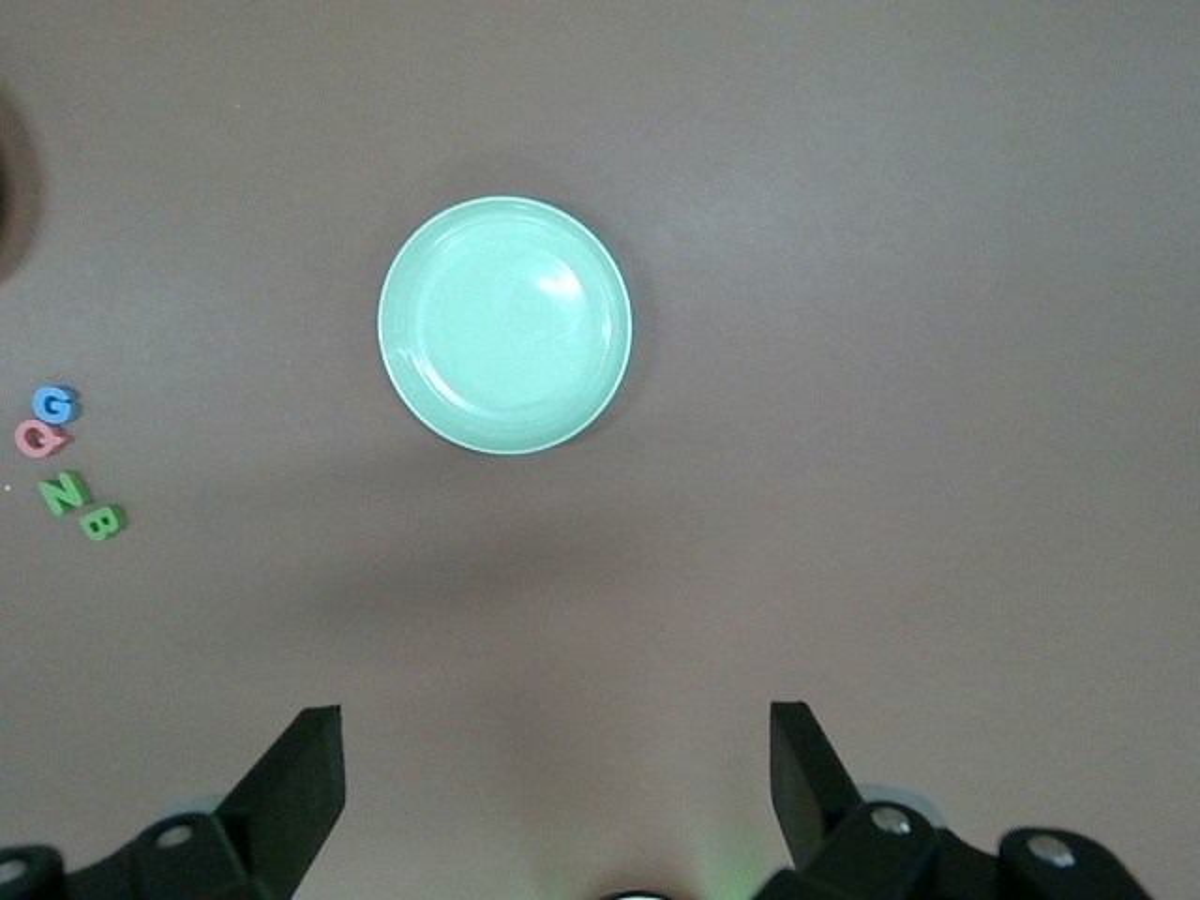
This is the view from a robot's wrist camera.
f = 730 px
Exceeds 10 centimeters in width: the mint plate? Yes
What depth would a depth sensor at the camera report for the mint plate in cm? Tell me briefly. Close to 58.8 centimeters.
